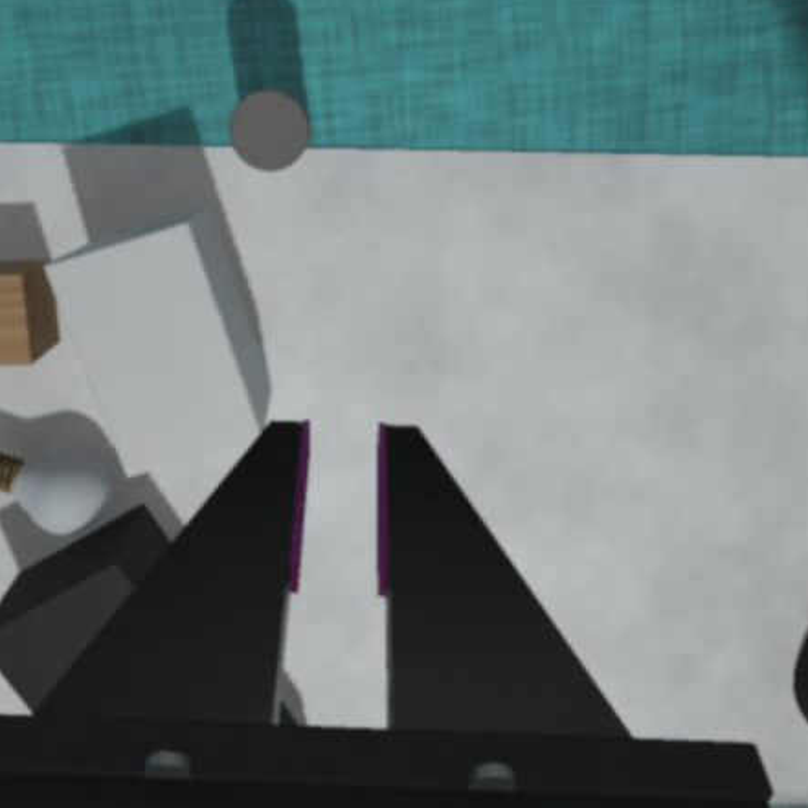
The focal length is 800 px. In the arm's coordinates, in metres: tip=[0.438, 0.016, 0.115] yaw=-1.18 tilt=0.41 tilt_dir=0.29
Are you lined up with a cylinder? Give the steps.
Cylinder: pixel (269, 129)
Where the gripper would land: (328, 255)
Offset right in the image ~ -0.023 m
Offset up in the image ~ 0.052 m
Image right, in the arm's axes = (cos(yaw), sin(yaw)) = (cos(-1.18), sin(-1.18)) = (0.381, -0.925)
Image up, in the arm's axes = (-sin(yaw), cos(yaw)) = (0.925, 0.381)
Move = offset right * image right + offset up * image up = -0.023 * (0.381, -0.925) + 0.052 * (0.925, 0.381) = (0.039, 0.041) m
Goal = tip + move = (0.438, 0.016) + (0.039, 0.041) = (0.477, 0.057) m
Distance to move = sqrt(0.039**2 + 0.041**2) = 0.057 m
Lined up (within 0.02 m)? 0.057 >= 0.02, so no
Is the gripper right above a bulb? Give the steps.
Bulb: pixel (50, 487)
Where the gripper would land: (328, 255)
Offset right in the image ~ -0.111 m
Offset up in the image ~ -0.095 m
Image right, in the arm's axes = (cos(yaw), sin(yaw)) = (cos(-1.18), sin(-1.18)) = (0.381, -0.925)
Image up, in the arm's axes = (-sin(yaw), cos(yaw)) = (0.925, 0.381)
Move = offset right * image right + offset up * image up = -0.111 * (0.381, -0.925) + (-0.095) * (0.925, 0.381) = (-0.130, 0.066) m
Goal = tip + move = (0.438, 0.016) + (-0.130, 0.066) = (0.308, 0.082) m
Distance to move = sqrt((-0.130)**2 + 0.066**2) = 0.146 m
Lined up (within 0.02 m)? 0.146 >= 0.02, so no
